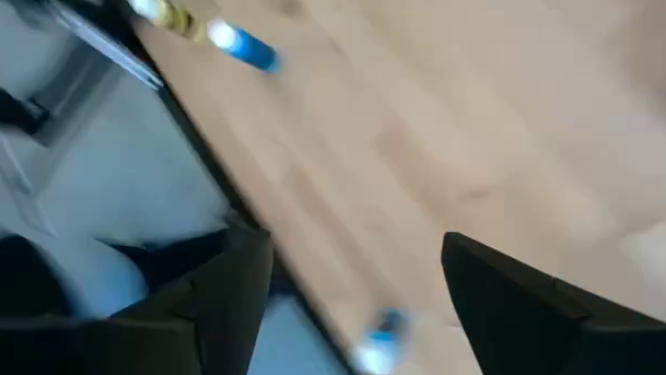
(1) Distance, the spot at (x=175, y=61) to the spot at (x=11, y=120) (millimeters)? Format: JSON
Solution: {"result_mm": 319}
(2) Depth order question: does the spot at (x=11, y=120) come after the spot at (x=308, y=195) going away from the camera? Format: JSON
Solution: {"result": true}
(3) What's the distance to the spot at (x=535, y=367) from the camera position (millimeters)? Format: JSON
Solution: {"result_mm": 67}
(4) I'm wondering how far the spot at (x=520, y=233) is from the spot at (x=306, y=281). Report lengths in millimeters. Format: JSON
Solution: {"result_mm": 264}
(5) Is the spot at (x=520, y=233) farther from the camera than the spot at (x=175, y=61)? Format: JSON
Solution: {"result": false}
